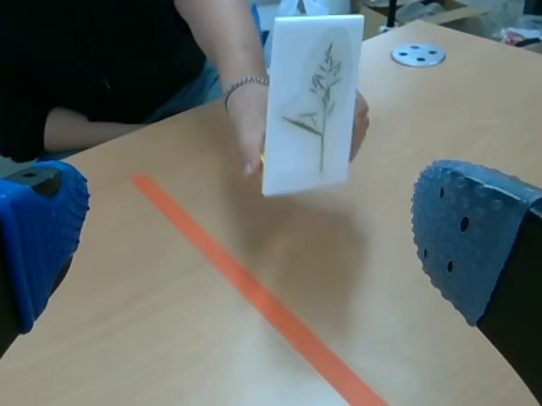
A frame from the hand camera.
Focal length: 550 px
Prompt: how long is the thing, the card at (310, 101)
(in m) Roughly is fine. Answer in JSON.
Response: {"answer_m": 0.14}

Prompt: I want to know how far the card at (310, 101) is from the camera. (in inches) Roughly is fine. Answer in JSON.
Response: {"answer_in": 16}

